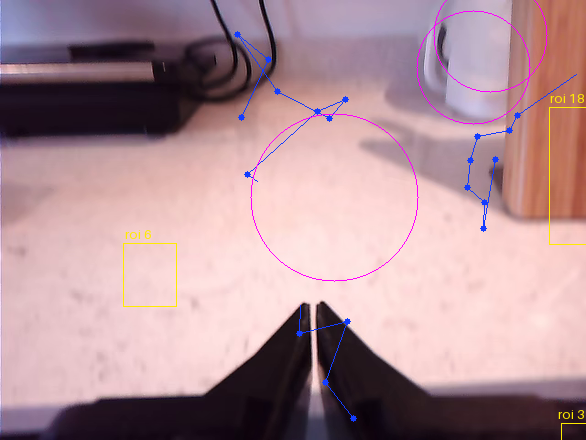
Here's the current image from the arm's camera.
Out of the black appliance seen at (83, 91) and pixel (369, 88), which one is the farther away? It would be pixel (369, 88).
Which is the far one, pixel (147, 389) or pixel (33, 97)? Pixel (33, 97) lies farther out.
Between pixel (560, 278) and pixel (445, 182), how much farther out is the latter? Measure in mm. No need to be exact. Something like 135 millimetres.
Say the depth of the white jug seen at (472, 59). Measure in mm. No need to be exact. 542 millimetres.
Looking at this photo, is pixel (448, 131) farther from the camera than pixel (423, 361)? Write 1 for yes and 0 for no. 1
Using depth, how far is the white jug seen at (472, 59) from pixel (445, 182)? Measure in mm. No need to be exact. Around 249 millimetres.
